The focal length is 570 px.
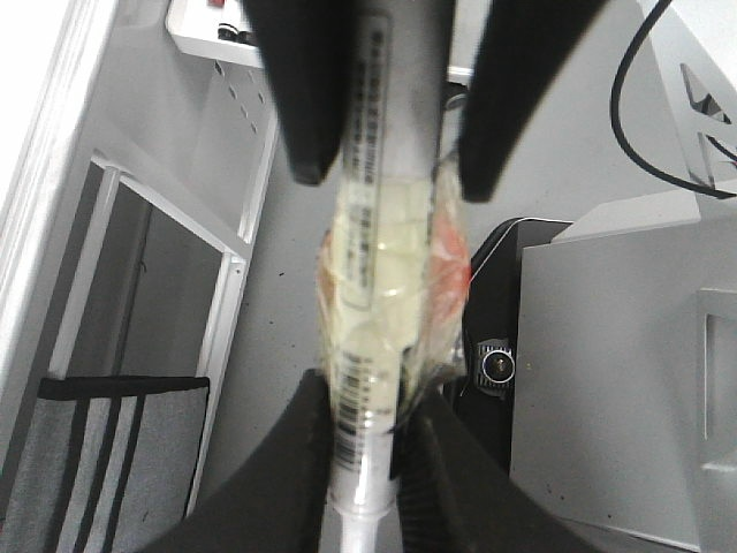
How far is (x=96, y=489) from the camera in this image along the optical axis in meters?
0.39

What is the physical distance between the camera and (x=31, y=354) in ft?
0.83

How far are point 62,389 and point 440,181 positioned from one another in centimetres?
32.8

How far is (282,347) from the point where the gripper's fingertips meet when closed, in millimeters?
924

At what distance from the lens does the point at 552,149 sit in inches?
42.56

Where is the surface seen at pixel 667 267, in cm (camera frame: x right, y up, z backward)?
(28.4, -1.3, -54.5)

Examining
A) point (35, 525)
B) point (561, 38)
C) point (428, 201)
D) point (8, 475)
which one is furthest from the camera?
point (35, 525)

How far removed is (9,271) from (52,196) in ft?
0.12

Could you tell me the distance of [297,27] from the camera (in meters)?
0.07

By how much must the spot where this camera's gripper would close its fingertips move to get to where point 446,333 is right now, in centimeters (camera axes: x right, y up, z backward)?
(1.5, 1.8, 0.9)

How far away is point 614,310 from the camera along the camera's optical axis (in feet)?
2.02

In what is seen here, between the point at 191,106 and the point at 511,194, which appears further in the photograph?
the point at 511,194

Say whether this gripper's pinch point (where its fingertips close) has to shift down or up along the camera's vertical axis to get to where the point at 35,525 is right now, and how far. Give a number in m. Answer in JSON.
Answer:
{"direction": "down", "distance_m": 0.123}

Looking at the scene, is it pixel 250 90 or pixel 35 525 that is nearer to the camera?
pixel 35 525

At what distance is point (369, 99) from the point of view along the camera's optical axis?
79 mm

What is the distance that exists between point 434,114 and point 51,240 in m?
0.22

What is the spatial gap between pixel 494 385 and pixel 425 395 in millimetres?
777

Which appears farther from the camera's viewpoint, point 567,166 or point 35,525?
point 567,166

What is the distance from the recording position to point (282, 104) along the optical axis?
0.08 metres

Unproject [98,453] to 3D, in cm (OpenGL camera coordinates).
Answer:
(-18.0, -13.3, -38.2)

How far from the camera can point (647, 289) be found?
0.57 meters

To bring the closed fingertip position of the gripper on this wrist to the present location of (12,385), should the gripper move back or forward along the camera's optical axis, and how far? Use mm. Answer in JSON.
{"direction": "forward", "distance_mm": 121}

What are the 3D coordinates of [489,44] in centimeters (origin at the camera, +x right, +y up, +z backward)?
(1.4, 2.4, -6.7)

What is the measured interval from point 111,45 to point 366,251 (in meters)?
0.24

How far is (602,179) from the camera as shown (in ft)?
3.50

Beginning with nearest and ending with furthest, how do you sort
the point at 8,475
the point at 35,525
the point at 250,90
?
the point at 8,475 < the point at 35,525 < the point at 250,90

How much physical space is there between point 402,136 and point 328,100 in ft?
0.04
